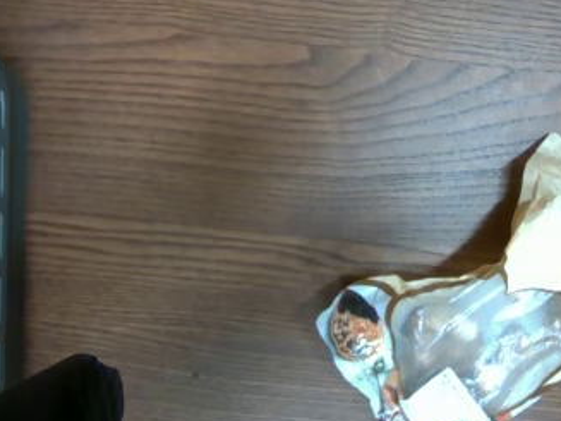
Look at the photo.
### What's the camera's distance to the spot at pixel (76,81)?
approx. 0.377 m

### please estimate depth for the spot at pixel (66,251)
approx. 0.385 m

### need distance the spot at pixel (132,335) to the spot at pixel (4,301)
approx. 0.075 m

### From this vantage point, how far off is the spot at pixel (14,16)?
approx. 0.379 m

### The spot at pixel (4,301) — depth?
approx. 0.357 m

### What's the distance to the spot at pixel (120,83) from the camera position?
approx. 0.373 m

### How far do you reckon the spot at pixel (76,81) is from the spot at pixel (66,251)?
approx. 0.108 m

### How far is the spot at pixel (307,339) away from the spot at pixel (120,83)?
approx. 0.203 m

